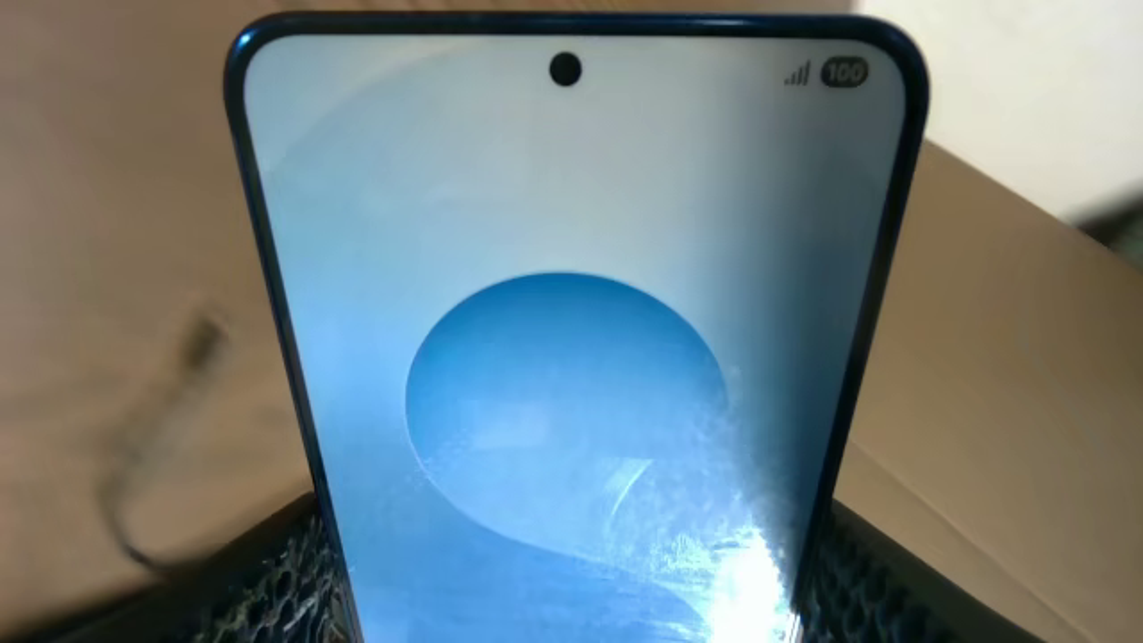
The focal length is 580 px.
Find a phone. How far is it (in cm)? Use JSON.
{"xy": [577, 199], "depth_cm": 6.7}
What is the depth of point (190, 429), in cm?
31.7
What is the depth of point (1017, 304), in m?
0.779
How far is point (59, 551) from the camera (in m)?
0.307
